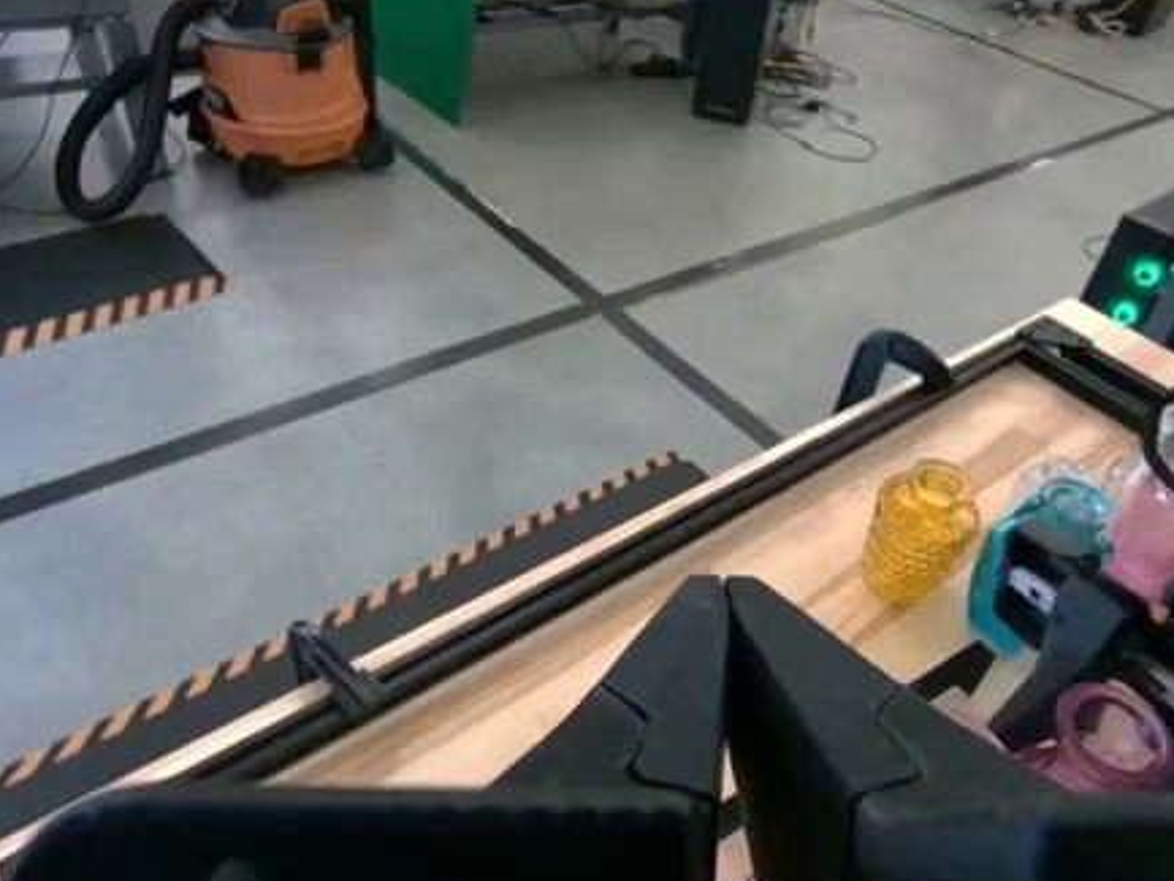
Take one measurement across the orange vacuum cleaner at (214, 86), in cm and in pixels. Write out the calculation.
Physical size ≈ 87.7 cm
Edges: (79, 109), (374, 61)
Size in the image = √((374 − 79)² + (109 − 61)²) = 299 px
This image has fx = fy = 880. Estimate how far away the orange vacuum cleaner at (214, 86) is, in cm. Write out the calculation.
Depth = focal length × physical size ÷ size in the image = 880 × 87.7 ÷ 299 = 258.1 cm
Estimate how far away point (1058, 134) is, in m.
4.17
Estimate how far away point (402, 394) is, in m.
2.12
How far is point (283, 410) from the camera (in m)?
2.02
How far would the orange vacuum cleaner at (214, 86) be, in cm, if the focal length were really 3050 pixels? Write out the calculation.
Depth = focal length × physical size ÷ size in the image = 3050 × 87.7 ÷ 299 = 894.6 cm
